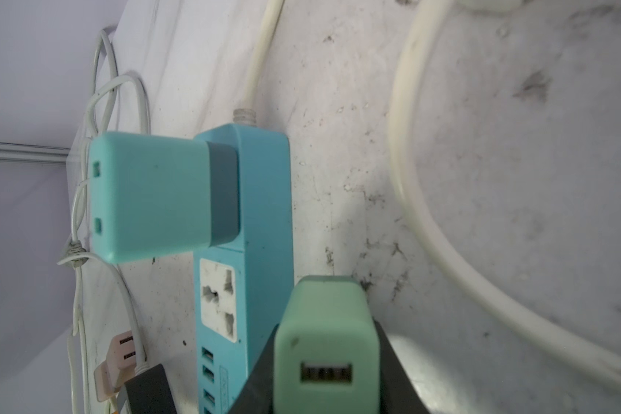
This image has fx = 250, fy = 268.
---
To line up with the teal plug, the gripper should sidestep left.
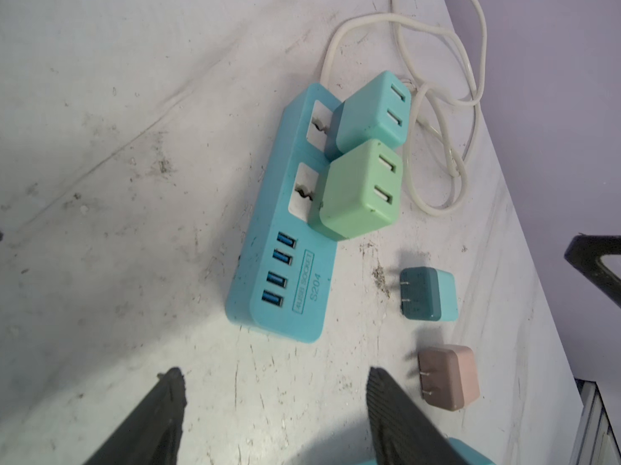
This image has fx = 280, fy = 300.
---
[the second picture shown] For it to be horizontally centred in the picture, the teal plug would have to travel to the left.
